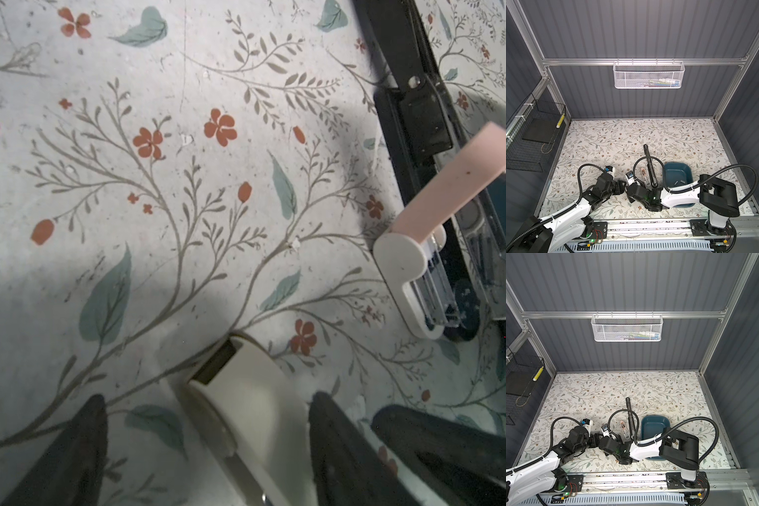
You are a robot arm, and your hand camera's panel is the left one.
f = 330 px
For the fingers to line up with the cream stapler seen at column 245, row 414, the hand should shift 0.5 in right.
